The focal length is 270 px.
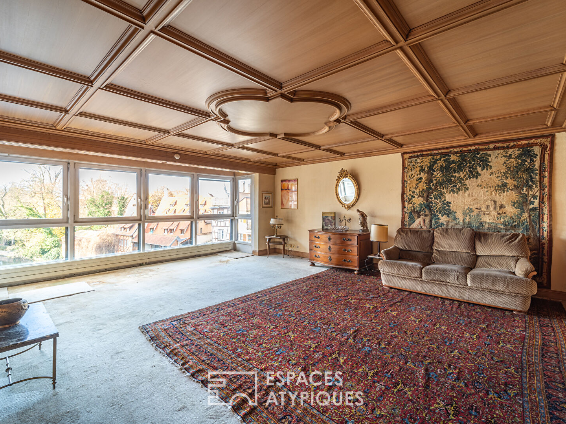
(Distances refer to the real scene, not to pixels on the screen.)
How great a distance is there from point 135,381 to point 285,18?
2.77 meters

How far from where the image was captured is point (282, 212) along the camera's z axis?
7.55 metres

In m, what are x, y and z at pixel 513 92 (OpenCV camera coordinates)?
(2.34, -1.22, 2.70)

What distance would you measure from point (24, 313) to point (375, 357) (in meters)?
2.84

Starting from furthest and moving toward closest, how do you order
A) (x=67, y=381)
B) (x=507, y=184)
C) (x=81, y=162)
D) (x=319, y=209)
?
(x=319, y=209), (x=81, y=162), (x=507, y=184), (x=67, y=381)

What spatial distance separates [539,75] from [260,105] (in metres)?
2.53

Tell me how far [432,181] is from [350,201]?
1.70 metres

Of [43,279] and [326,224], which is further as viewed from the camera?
[326,224]

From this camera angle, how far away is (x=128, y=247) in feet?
19.6

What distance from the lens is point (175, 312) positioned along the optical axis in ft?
11.1

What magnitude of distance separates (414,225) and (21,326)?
17.8 ft

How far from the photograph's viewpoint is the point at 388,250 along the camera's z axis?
4.59m

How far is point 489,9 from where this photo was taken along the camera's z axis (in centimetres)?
154

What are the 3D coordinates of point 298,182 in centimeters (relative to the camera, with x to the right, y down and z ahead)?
(42, -78, 711)

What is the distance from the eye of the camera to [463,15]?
159cm

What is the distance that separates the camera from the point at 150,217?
624cm

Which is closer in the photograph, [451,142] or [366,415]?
[366,415]

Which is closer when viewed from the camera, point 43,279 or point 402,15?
point 402,15

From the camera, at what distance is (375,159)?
566 cm

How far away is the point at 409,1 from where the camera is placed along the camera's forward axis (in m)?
1.52

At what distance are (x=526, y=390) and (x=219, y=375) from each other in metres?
2.25

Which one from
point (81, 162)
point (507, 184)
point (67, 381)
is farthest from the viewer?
point (81, 162)

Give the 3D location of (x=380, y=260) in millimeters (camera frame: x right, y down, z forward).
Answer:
(1825, 900, 4996)
